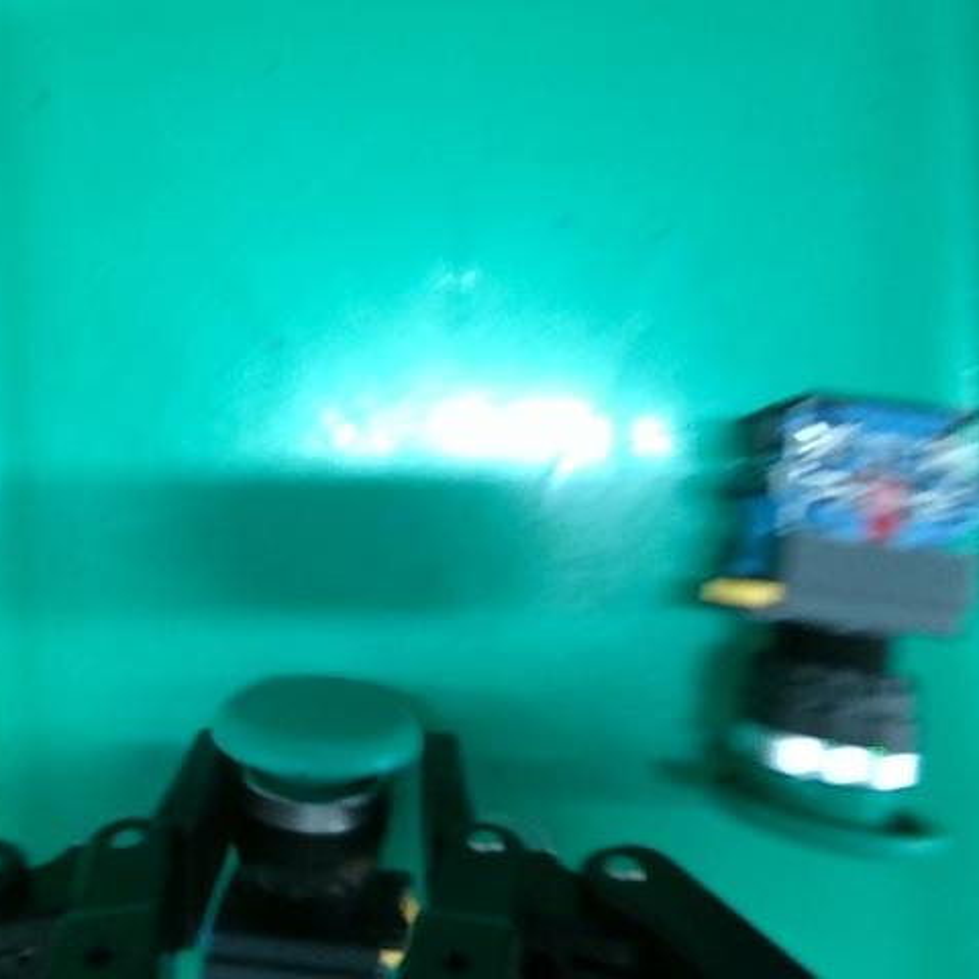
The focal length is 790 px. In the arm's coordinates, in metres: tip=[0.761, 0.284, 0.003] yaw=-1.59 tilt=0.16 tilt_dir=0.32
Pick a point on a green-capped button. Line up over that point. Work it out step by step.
Green-capped button: at (298, 729)
Where the gripper would land: (330, 780)
Offset right in the picture ≈ -0.002 m
Offset up in the picture ≈ 0.018 m
Picture right, in the arm's axes = (cos(yaw), sin(yaw)) = (cos(-1.59), sin(-1.59)) = (-0.019, -1.000)
Picture up, in the arm's axes = (-sin(yaw), cos(yaw)) = (1.000, -0.019)
Move = offset right · picture right + offset up · picture up = -0.002 · (-0.019, -1.000) + 0.018 · (1.000, -0.019) = (0.018, 0.002) m
New position = tip + move = (0.761, 0.284) + (0.018, 0.002) = (0.779, 0.286) m
Distance to move = √(0.018² + 0.002²) = 0.018 m
Lined up before moving (within 0.02 m)? 0.018 < 0.02, so yes
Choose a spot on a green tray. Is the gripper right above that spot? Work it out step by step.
Green tray: at (266, 337)
Where the gripper would land: (330, 780)
Offset right in the picture ≈ -0.013 m
Offset up in the picture ≈ 0.094 m
Picture right, in the arm's axes = (cos(yaw), sin(yaw)) = (cos(-1.59), sin(-1.59)) = (-0.019, -1.000)
Picture up, in the arm's axes = (-sin(yaw), cos(yaw)) = (1.000, -0.019)
Move = offset right · picture right + offset up · picture up = -0.013 · (-0.019, -1.000) + 0.094 · (1.000, -0.019) = (0.094, 0.011) m
New position = tip + move = (0.761, 0.284) + (0.094, 0.011) = (0.855, 0.295) m
Distance to move = √(0.094² + 0.011²) = 0.095 m
Lined up (within 0.02 m)? 0.095 ≥ 0.02, so no
